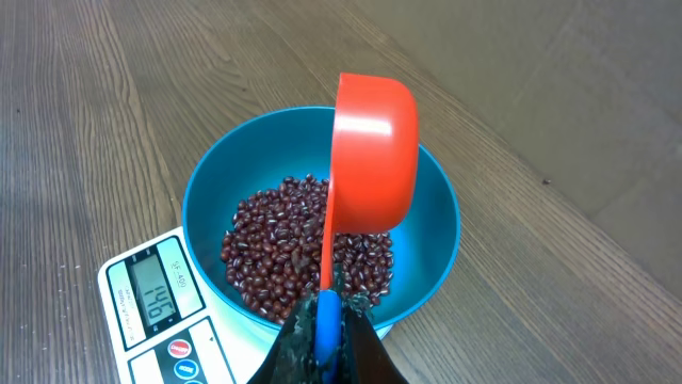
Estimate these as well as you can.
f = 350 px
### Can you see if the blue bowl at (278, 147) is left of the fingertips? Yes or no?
yes

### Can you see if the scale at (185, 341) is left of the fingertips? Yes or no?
yes

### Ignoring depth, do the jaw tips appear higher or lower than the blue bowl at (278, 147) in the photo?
lower

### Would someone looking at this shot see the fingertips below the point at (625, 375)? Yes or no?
no

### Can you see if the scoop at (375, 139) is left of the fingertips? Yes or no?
no

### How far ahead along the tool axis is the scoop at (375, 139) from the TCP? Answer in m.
0.034

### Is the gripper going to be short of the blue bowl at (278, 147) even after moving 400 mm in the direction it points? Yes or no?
no

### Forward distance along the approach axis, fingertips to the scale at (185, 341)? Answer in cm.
9.6

